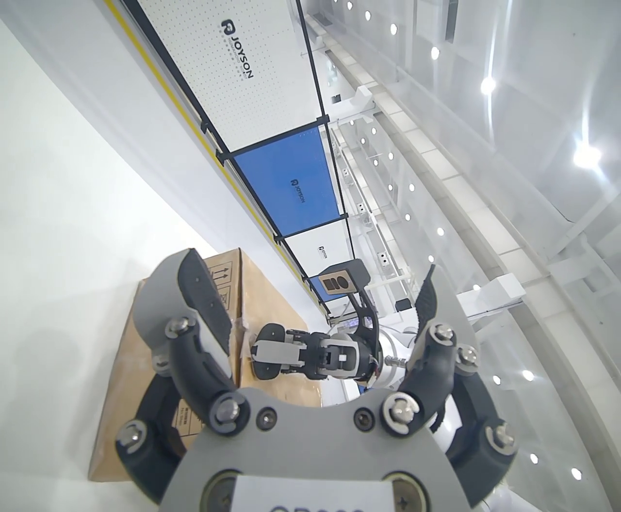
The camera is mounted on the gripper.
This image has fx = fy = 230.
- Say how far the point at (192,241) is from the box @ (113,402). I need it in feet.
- Roughly 1.1 ft.
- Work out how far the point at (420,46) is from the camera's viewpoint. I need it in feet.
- Roughly 28.8 ft.
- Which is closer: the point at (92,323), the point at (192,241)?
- The point at (92,323).
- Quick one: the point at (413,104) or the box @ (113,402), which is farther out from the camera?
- The point at (413,104).
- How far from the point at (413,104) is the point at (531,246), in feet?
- Roughly 26.0 ft.
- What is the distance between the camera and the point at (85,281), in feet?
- Roughly 0.8 ft.
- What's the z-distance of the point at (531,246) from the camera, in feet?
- Roughly 25.7 ft.
